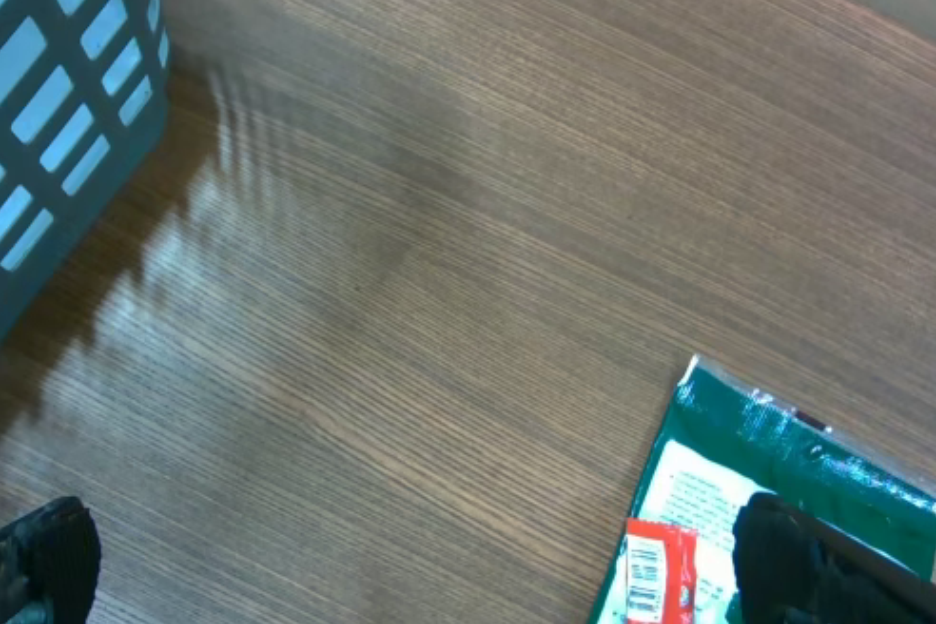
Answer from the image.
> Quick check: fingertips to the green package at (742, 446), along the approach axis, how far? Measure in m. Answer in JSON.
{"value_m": 0.165}
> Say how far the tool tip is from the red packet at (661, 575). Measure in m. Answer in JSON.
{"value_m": 0.224}
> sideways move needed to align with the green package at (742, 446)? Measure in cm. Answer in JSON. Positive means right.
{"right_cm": 15.4}
